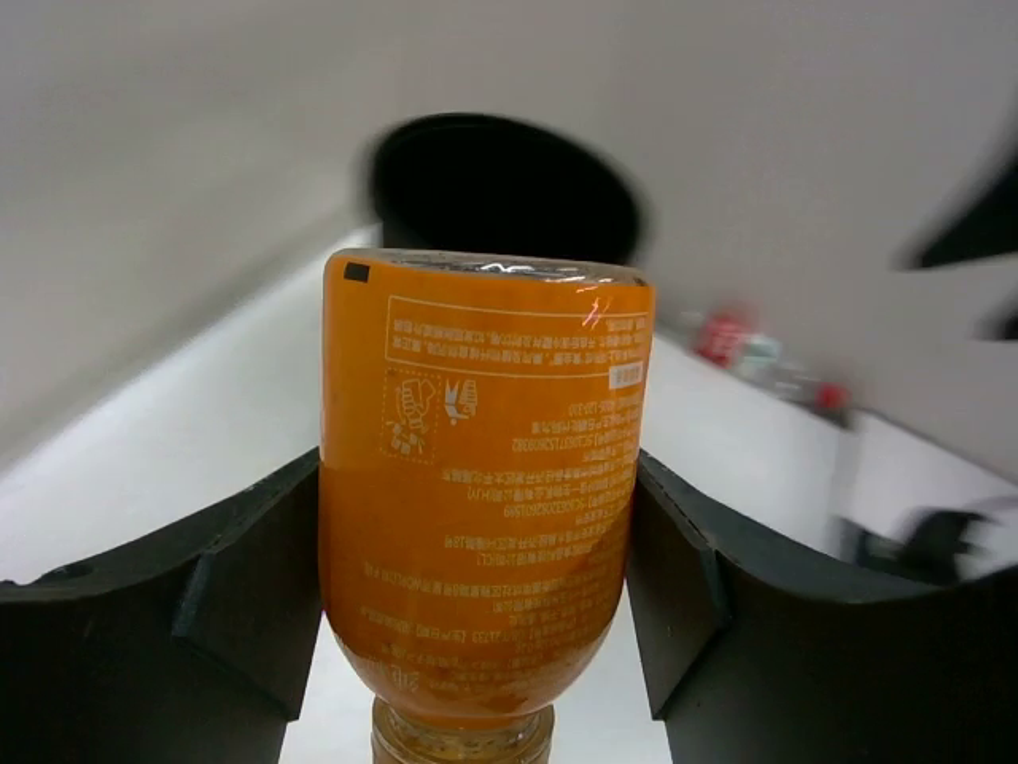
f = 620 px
- How wide do my fingers need to spread to hold the label at [482, 397]? Measure in cm.
- 5.5 centimetres
- what is distance of the black bin to the camera
Measure in cm.
- 59.4 centimetres
- How far is the label at [482, 397] from me, looking through this camera? Measure in cm.
- 9.3 centimetres
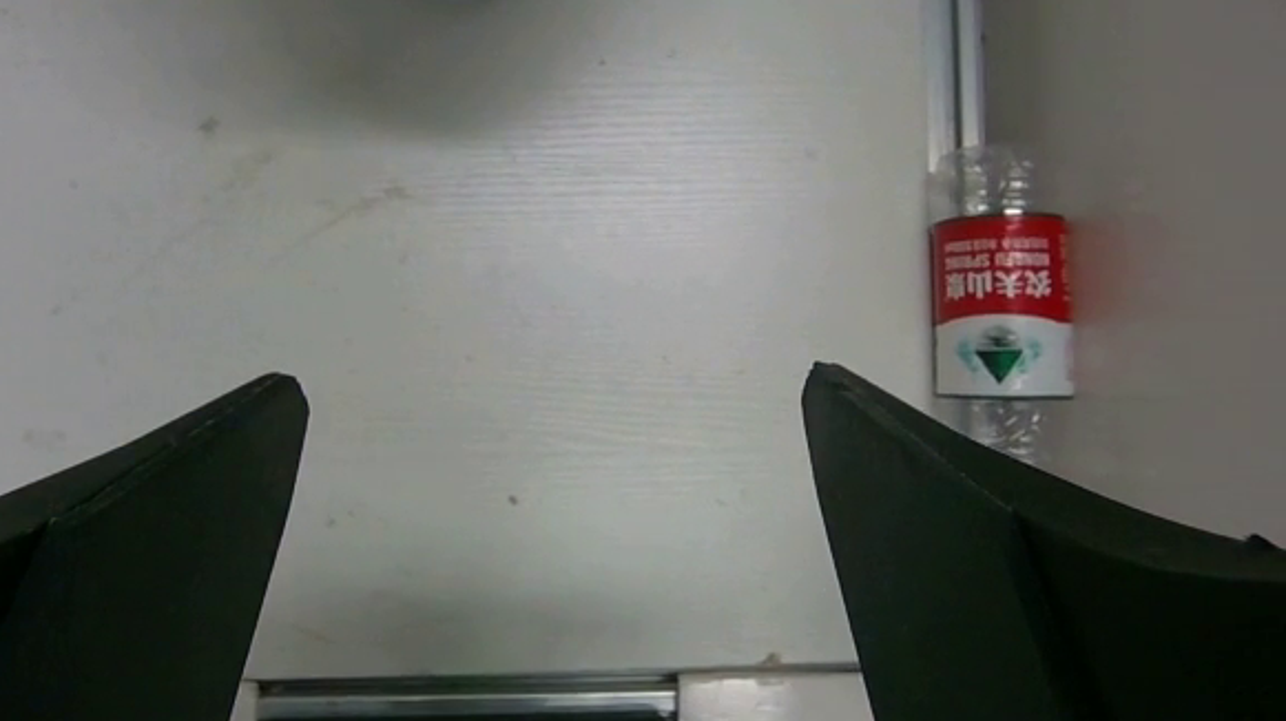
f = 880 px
- what is distance of the label to the camera
Measure in cm.
- 42.1 centimetres
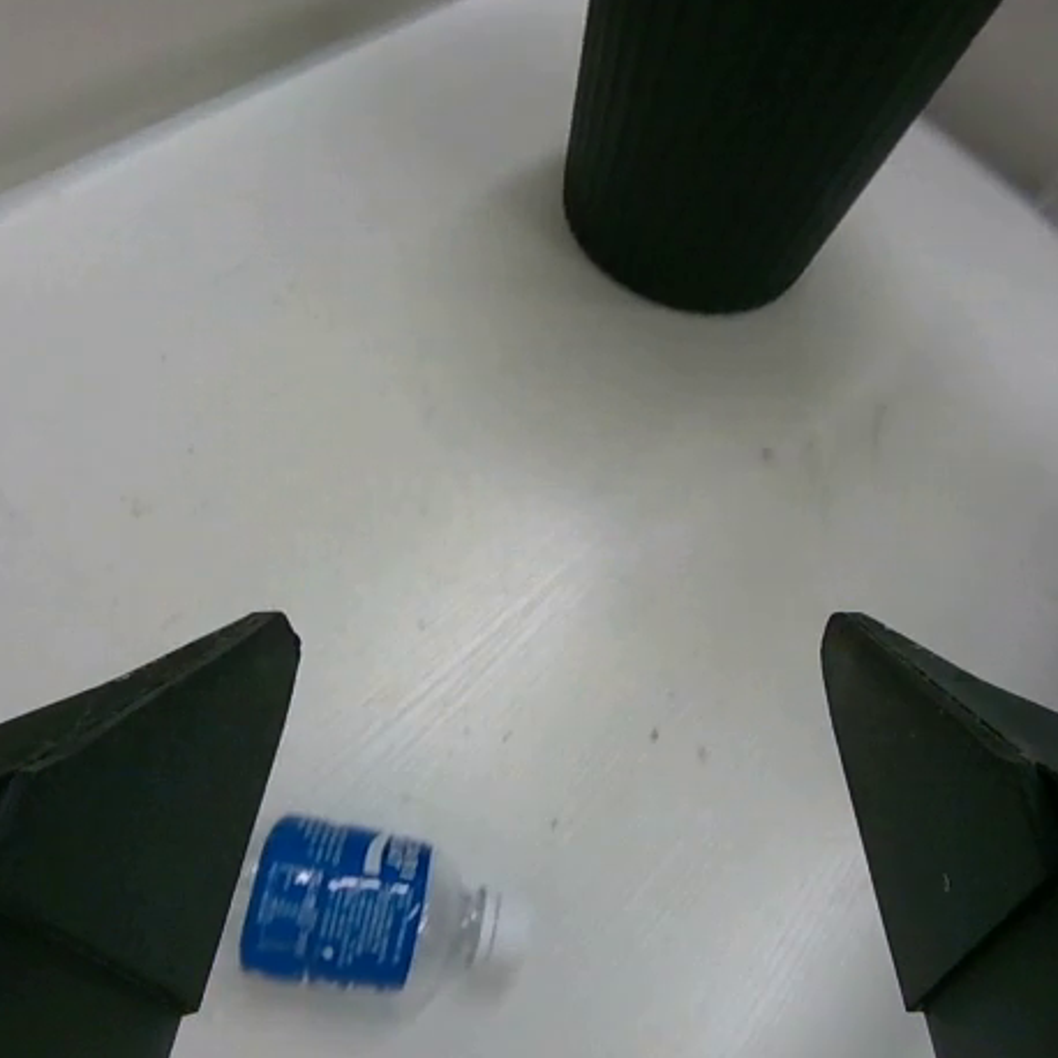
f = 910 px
- what is distance of the label at [336, 909] to the camera
Measure in cm.
- 35.7 centimetres
